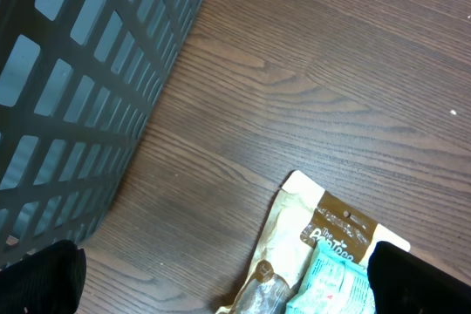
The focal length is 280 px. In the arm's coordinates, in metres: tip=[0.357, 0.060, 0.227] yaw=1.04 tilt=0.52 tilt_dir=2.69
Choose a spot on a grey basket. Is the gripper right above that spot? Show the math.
Grey basket: pixel (86, 101)
Going straight down, the gripper lands at: (225, 198)
Error right in the picture: about -0.081 m
Error up in the picture: about 0.072 m
Picture right, in the arm's axes = (cos(yaw), sin(yaw)) = (cos(1.04), sin(1.04)) = (0.506, 0.862)
Picture up, in the arm's axes = (-sin(yaw), cos(yaw)) = (-0.862, 0.506)
Move = error right * picture right + error up * picture up = -0.081 * (0.506, 0.862) + 0.072 * (-0.862, 0.506) = (-0.103, -0.033) m
New position = tip + move = (0.357, 0.060) + (-0.103, -0.033) = (0.254, 0.027) m
Distance to move = sqrt((-0.103)^2 + (-0.033)^2) = 0.108 m
Lined up (within 0.02 m)? 0.108 >= 0.02, so no
